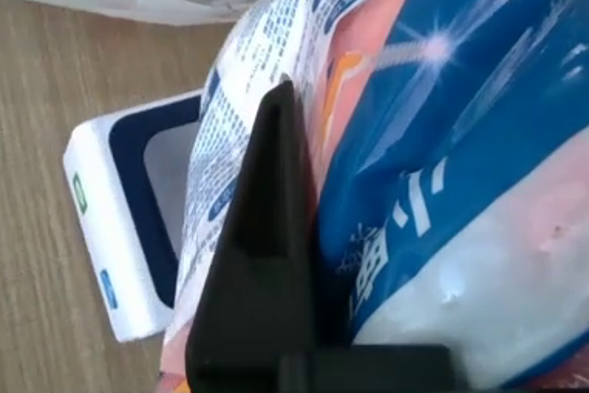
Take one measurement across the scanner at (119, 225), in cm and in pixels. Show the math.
Real size ≈ 9.8 cm
Edge pixels: (107, 314), (135, 107)
Apparent size = √((135 - 107)² + (314 - 107)²) = 209 px
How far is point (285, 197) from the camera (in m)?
0.084
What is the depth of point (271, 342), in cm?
6.6
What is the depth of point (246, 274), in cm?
7.3
